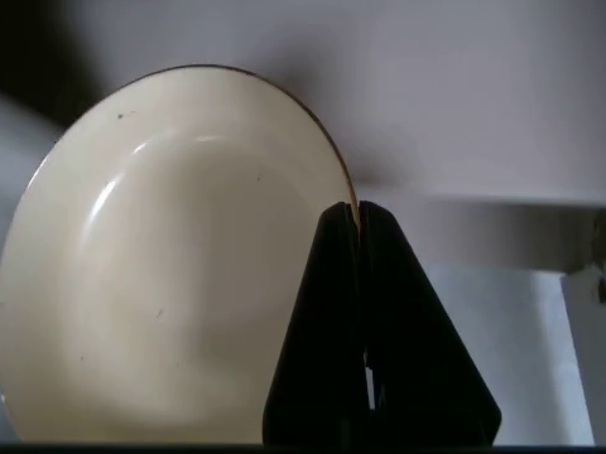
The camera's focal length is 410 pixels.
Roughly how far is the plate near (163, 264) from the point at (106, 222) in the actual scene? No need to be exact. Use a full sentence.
The real-world distance between the plate near (163, 264) and the point at (106, 222) is approximately 3cm.
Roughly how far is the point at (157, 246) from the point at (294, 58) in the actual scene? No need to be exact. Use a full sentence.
The real-world distance between the point at (157, 246) and the point at (294, 58) is approximately 18cm.
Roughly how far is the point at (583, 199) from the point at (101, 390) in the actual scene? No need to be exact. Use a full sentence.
The real-world distance between the point at (583, 199) and the point at (101, 390) is approximately 25cm.
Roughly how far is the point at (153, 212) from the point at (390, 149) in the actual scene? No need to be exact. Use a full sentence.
The real-world distance between the point at (153, 212) and the point at (390, 149) is approximately 15cm.
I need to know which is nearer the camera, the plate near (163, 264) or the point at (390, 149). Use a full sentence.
Of the point at (390, 149) and the plate near (163, 264), the one nearer the lens is the plate near (163, 264).
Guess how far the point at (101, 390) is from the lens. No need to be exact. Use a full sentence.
In this image, the depth of the point at (101, 390) is roughly 16cm.
